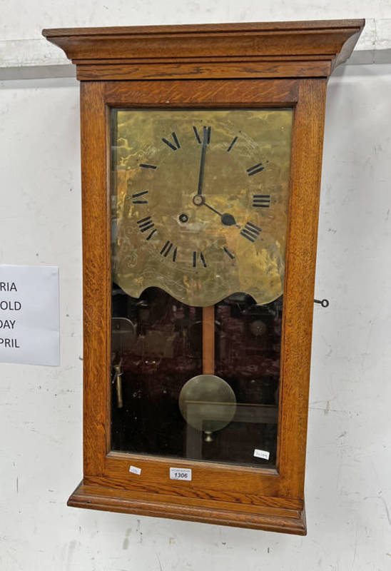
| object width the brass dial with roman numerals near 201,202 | 0.9ft |
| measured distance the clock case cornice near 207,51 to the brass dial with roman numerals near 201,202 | 0.8ft |
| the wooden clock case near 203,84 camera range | 4.1ft |
